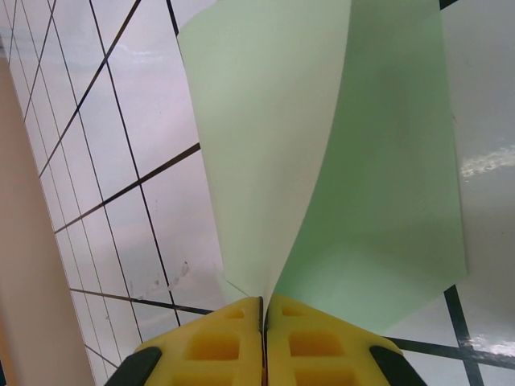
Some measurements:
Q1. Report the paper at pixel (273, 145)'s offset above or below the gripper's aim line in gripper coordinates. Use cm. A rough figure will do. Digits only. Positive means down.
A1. -3

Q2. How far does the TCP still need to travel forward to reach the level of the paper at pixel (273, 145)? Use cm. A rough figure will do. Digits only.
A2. 6

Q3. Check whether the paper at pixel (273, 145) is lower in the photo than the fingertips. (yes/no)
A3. No

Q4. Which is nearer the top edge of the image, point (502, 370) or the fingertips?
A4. The fingertips

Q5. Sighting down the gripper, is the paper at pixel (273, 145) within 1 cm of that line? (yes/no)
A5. No

